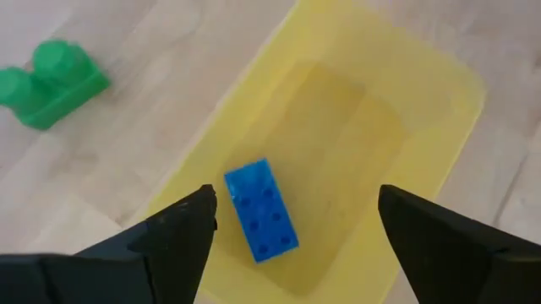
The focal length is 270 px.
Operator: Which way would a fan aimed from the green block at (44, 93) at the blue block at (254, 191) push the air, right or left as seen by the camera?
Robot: right
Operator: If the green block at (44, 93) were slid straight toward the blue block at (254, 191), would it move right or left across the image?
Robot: right
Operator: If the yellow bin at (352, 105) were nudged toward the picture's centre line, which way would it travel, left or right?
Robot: left
